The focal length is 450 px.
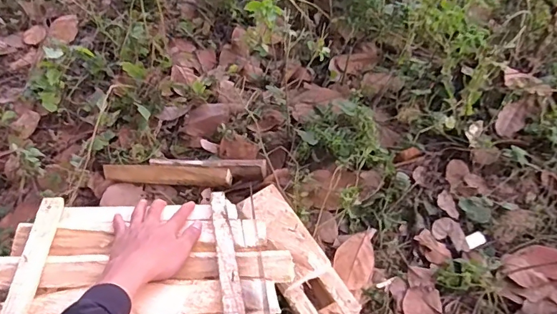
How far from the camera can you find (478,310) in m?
0.775

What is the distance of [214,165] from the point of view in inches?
34.19

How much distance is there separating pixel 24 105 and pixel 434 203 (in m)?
0.925

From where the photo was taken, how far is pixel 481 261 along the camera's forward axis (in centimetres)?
80.7

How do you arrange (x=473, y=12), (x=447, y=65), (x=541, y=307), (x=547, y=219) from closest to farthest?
(x=541, y=307) → (x=547, y=219) → (x=447, y=65) → (x=473, y=12)

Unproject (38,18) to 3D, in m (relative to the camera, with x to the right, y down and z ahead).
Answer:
(-0.660, -0.381, 1.203)

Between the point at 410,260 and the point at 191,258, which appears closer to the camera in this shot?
the point at 191,258

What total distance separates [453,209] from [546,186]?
0.543 ft

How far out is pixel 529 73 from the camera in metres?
0.992

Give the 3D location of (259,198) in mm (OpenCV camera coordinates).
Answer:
(-36, 77, 822)

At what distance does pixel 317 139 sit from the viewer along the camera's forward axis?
0.931 m

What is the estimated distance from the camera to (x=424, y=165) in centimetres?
93.9

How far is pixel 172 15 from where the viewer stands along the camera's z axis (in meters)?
1.192

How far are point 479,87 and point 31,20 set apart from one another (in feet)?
3.731

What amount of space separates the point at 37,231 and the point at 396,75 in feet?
2.516

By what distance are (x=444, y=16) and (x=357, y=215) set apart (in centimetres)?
44.4

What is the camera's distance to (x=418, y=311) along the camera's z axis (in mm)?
767

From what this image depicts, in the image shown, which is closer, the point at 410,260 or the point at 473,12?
the point at 410,260

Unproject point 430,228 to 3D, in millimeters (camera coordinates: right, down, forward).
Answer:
(274, 131, 858)

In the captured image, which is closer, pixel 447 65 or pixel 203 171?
pixel 203 171

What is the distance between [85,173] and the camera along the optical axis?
0.897 meters

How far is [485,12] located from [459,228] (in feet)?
1.819

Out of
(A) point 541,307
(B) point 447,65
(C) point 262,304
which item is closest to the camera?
(C) point 262,304
